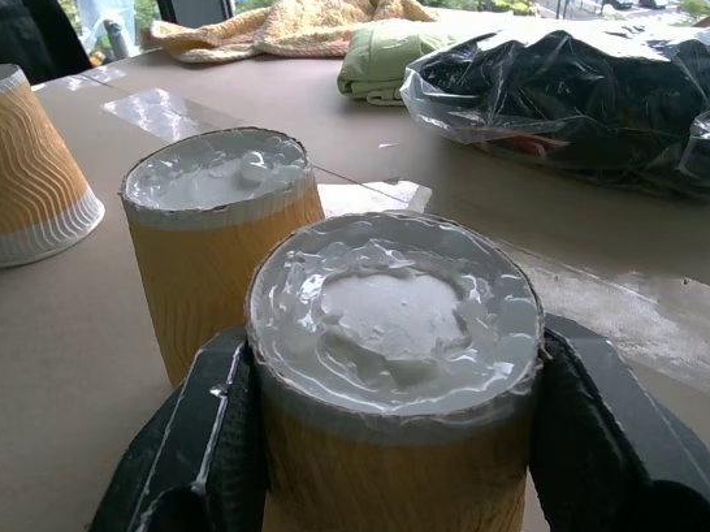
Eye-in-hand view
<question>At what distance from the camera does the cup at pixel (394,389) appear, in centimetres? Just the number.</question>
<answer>7.2</answer>
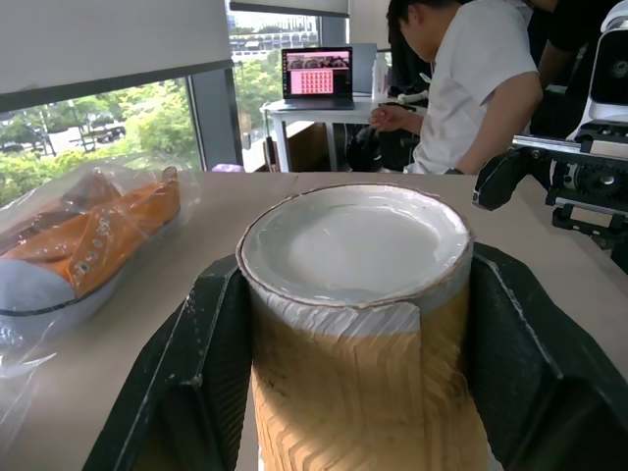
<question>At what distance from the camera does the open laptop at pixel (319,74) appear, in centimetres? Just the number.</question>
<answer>152.1</answer>
